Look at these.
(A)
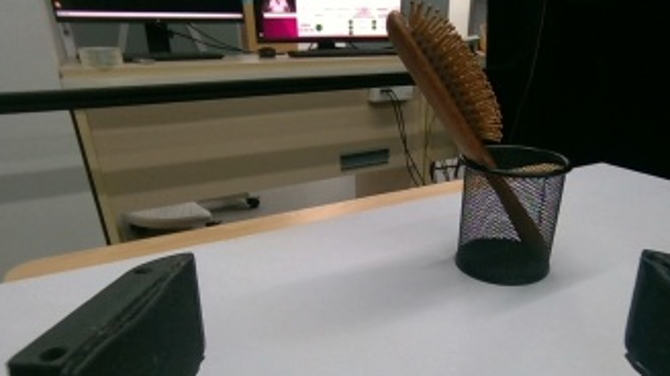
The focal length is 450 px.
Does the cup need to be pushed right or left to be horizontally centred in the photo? Left
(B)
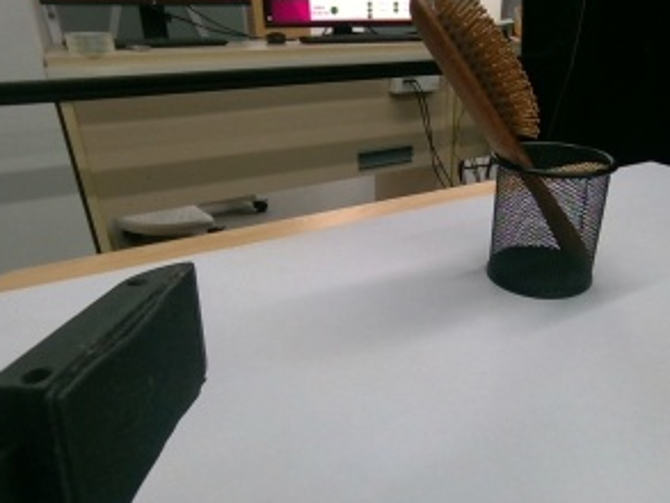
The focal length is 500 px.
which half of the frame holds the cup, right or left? Right
